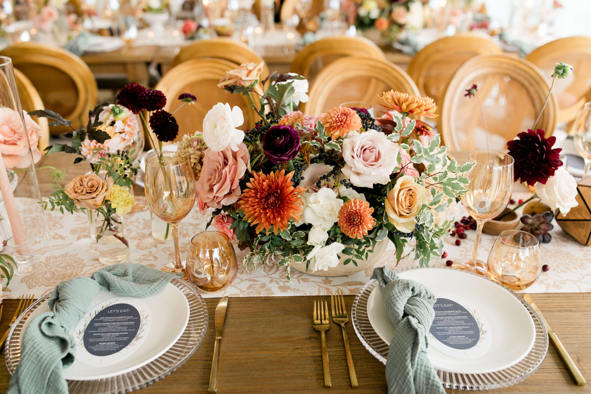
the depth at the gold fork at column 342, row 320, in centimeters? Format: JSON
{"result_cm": 103.5}
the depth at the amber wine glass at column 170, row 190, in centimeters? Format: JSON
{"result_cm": 105.7}
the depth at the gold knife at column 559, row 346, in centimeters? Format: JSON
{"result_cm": 98.5}
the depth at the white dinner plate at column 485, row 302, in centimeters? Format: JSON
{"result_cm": 106.1}
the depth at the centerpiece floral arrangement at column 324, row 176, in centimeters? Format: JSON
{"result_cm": 104.0}
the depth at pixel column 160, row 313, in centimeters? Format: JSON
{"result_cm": 102.7}
